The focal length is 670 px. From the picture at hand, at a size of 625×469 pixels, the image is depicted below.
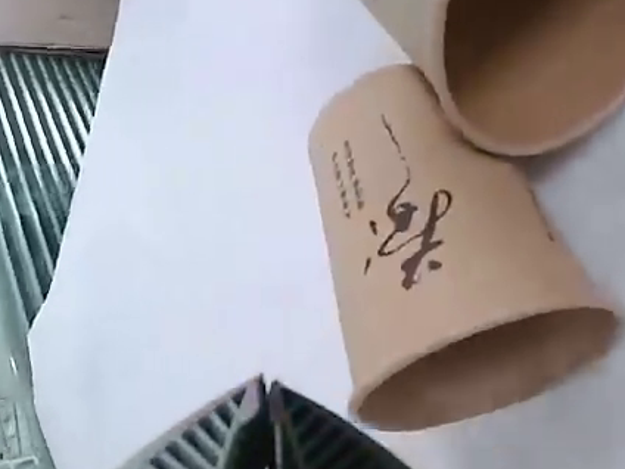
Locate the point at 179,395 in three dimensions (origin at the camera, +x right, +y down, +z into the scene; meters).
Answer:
(-0.072, 0.087, 0.357)

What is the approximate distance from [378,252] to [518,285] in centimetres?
3.3

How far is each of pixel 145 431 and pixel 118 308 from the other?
3.04 inches

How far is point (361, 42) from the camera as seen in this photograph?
0.817 ft

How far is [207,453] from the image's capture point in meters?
0.109

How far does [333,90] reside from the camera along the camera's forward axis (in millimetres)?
261

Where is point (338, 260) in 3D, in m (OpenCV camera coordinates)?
(0.007, 0.007, 0.171)

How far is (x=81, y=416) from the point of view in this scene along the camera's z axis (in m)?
0.463

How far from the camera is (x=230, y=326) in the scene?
1.045 feet

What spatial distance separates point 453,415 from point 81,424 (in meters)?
0.356

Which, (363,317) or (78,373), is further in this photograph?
(78,373)

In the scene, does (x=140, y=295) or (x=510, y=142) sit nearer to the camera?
(x=510, y=142)

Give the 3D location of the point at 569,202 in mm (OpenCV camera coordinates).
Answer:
(70, -8, 187)

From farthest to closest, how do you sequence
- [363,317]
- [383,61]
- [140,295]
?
1. [140,295]
2. [383,61]
3. [363,317]

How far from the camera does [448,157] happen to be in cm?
16.4

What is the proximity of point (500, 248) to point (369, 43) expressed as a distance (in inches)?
4.90

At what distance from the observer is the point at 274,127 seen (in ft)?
0.954

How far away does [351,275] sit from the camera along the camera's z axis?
163 millimetres

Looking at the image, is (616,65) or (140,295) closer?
(616,65)

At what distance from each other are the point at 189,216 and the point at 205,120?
50 mm

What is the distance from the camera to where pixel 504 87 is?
177mm

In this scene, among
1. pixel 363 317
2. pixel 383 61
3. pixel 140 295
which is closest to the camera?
pixel 363 317
